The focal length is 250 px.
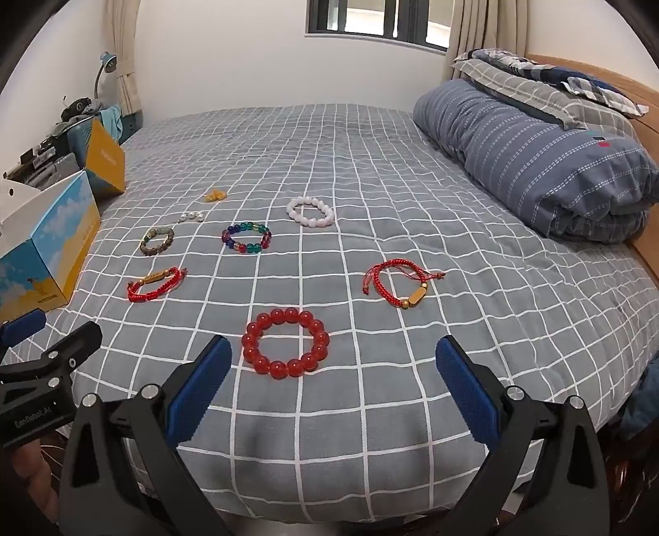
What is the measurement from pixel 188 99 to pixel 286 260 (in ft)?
4.372

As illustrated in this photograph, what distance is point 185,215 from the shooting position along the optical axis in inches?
13.51

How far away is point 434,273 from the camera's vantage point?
287 millimetres

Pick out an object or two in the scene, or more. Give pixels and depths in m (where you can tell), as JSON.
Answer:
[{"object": "white bead bracelet", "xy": [310, 211]}, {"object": "rolled striped duvet", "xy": [535, 161], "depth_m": 0.328}, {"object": "red bead bracelet", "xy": [286, 343]}, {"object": "multicolour bead bracelet", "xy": [246, 237]}]

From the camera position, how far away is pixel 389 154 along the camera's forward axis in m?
0.677

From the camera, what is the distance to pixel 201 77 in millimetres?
888

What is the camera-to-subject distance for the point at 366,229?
347mm

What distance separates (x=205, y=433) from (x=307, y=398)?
0.085 meters

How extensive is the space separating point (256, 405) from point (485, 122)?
27.42 inches

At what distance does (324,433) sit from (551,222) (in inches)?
18.47

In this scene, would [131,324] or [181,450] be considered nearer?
[181,450]

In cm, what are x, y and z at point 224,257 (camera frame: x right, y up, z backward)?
(-13.5, 1.3, -28.7)

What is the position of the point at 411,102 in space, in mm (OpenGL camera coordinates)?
(378, 833, -1041)

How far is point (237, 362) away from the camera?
0.189 meters

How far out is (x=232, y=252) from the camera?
29.6cm

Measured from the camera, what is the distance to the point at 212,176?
50.4cm

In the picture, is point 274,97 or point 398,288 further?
point 274,97

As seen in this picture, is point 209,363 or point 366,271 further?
point 366,271
